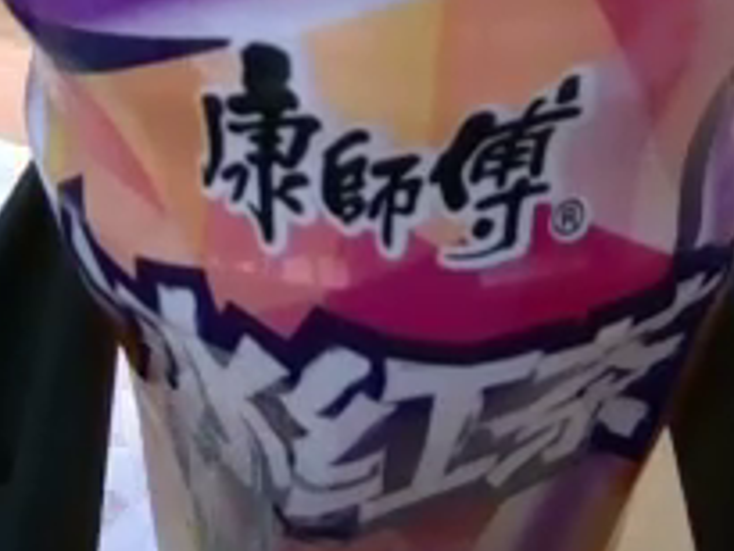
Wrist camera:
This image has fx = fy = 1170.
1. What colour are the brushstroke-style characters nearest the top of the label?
Black with a white outline
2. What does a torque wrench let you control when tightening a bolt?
How much twisting force is applied
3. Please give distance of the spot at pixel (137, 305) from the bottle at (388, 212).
roughly 2.3 centimetres
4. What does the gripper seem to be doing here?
Gripping or reaching around a drink container
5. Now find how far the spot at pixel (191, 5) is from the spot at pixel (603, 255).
roughly 3.3 centimetres
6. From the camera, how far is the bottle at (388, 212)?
roughly 7.5 centimetres
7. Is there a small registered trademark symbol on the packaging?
Yes, there is
